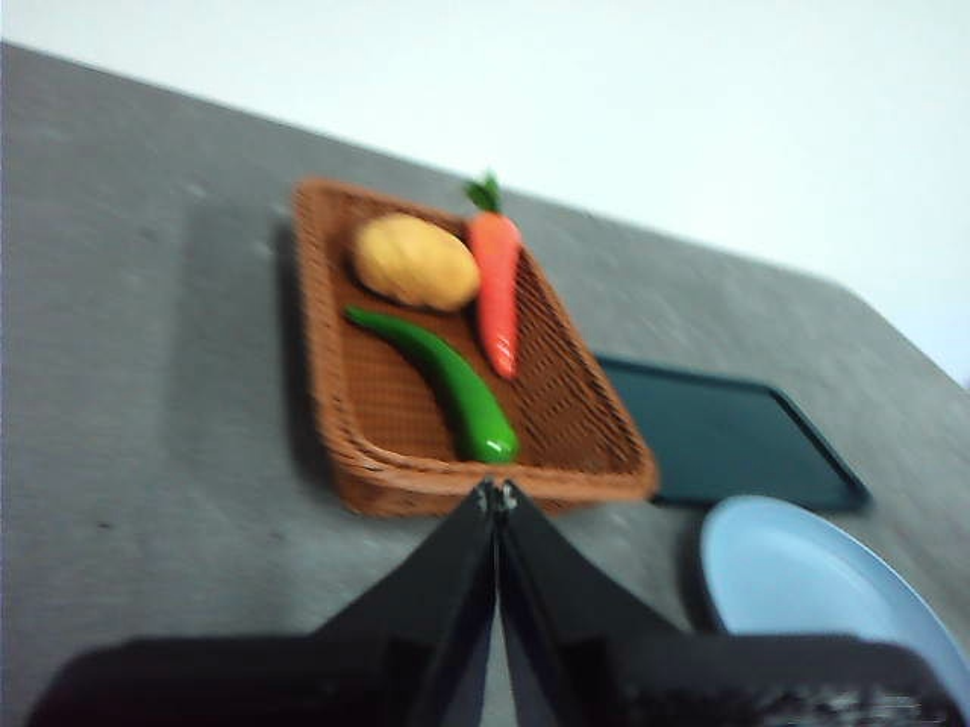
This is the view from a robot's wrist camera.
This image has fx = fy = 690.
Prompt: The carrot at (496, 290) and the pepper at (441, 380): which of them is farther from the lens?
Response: The carrot.

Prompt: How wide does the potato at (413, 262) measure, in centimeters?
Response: 6.2cm.

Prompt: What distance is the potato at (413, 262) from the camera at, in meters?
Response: 0.478m.

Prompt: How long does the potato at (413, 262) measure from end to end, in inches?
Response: 3.8in.

